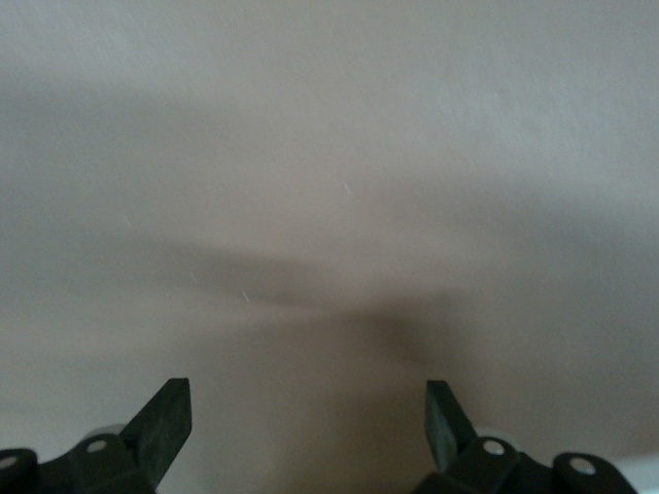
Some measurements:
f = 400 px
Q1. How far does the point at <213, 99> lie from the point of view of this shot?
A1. around 220 mm

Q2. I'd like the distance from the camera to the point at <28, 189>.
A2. around 232 mm

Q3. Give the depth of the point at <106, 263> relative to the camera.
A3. around 248 mm

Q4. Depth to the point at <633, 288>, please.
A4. around 269 mm

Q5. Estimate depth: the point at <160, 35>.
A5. around 209 mm

